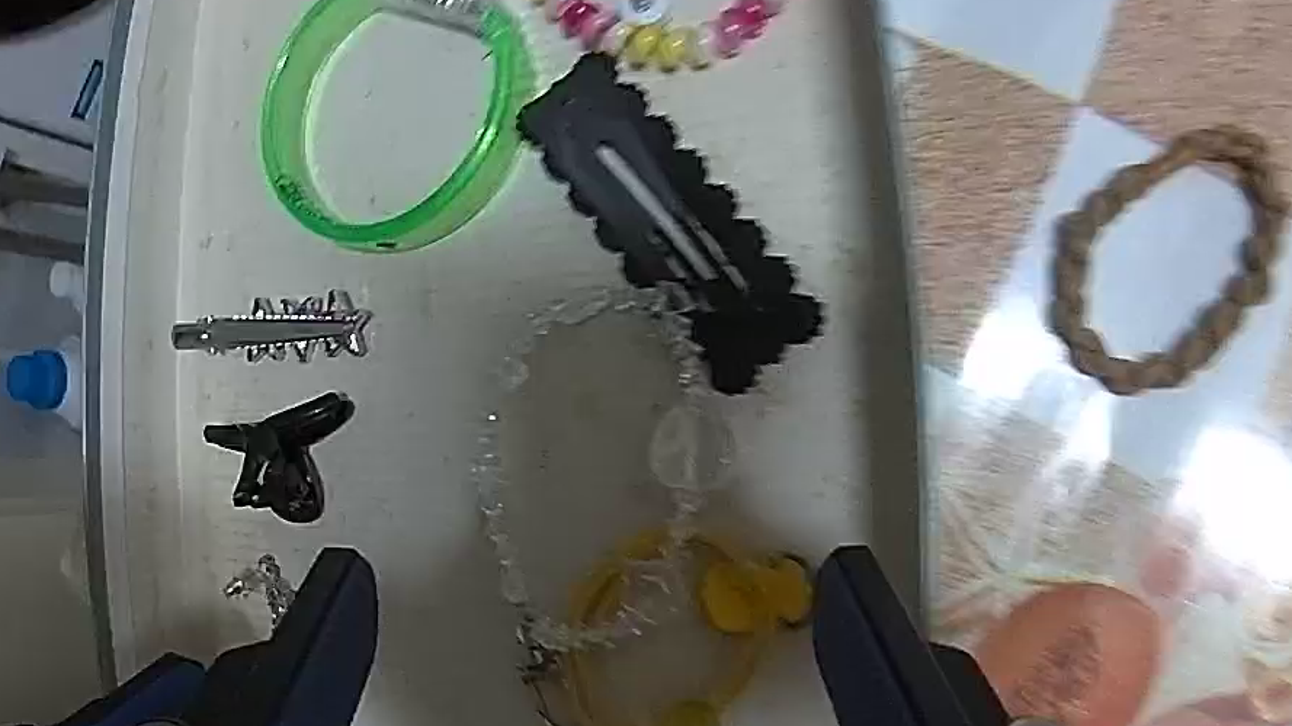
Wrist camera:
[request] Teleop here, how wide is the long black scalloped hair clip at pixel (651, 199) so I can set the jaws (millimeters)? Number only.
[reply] 27
